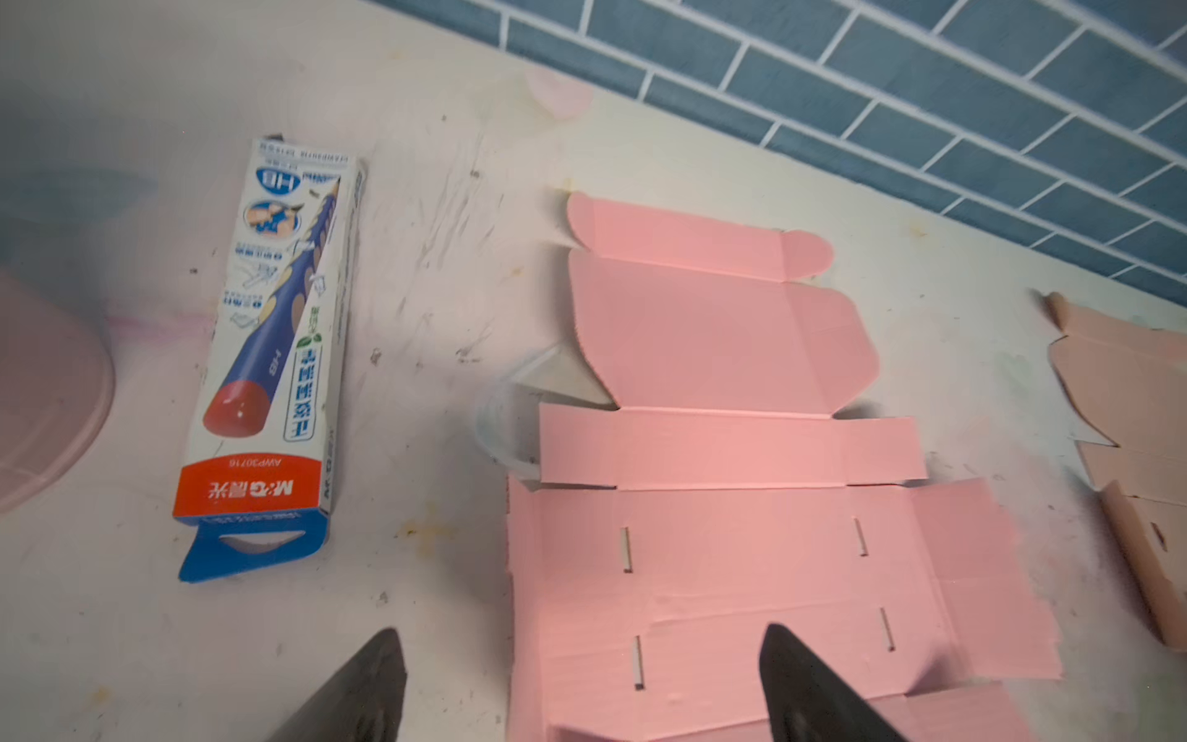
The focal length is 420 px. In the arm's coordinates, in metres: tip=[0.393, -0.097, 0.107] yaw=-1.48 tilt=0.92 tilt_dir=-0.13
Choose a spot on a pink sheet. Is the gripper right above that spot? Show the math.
Pink sheet: at (739, 514)
Spot straight below the gripper: (507, 629)
Gap right in the picture ~ 0.123 m
Gap up in the picture ~ 0.051 m
Picture right, in the arm's axes = (cos(yaw), sin(yaw)) = (cos(-1.48), sin(-1.48)) = (0.091, -0.996)
Picture up, in the arm's axes = (-sin(yaw), cos(yaw)) = (0.996, 0.091)
Move = gap right * picture right + gap up * picture up = 0.123 * (0.091, -0.996) + 0.051 * (0.996, 0.091) = (0.062, -0.118) m
New position = tip + move = (0.393, -0.097) + (0.062, -0.118) = (0.455, -0.215) m
Distance to move = sqrt(0.062**2 + (-0.118)**2) = 0.133 m
Lined up (within 0.02 m)? 0.133 >= 0.02, so no
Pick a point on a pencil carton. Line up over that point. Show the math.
Pencil carton: at (276, 359)
Spot straight below the gripper: (507, 629)
Gap right in the picture ~ -0.108 m
Gap up in the picture ~ 0.100 m
Picture right, in the arm's axes = (cos(yaw), sin(yaw)) = (cos(-1.48), sin(-1.48)) = (0.091, -0.996)
Picture up, in the arm's axes = (-sin(yaw), cos(yaw)) = (0.996, 0.091)
Move = gap right * picture right + gap up * picture up = -0.108 * (0.091, -0.996) + 0.100 * (0.996, 0.091) = (0.090, 0.117) m
New position = tip + move = (0.393, -0.097) + (0.090, 0.117) = (0.483, 0.020) m
Distance to move = sqrt(0.090**2 + 0.117**2) = 0.148 m
Lined up already (within 0.02 m)? 0.148 >= 0.02, so no
